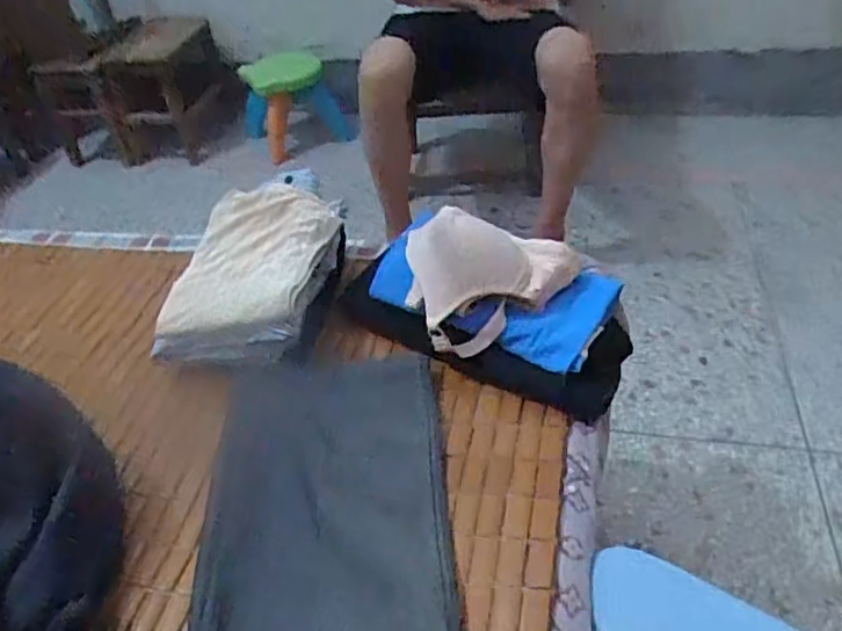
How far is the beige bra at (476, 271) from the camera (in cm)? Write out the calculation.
Opposite edges: (434, 349), (571, 247)
True size ≈ 17.2 cm
Size in the image = √((571 − 434)² + (349 − 247)²) = 171 px
Focal length ≈ 700 px
Depth = focal length × true size ÷ size in the image = 700 × 17.2 ÷ 171 = 70.4 cm
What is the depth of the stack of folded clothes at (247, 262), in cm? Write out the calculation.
Opposite edges: (284, 181), (188, 363)
True size ≈ 22.4 cm
Size in the image = √((284 − 188)² + (363 − 181)²) = 206 px
Depth = focal length × true size ÷ size in the image = 700 × 22.4 ÷ 206 = 76.1 cm
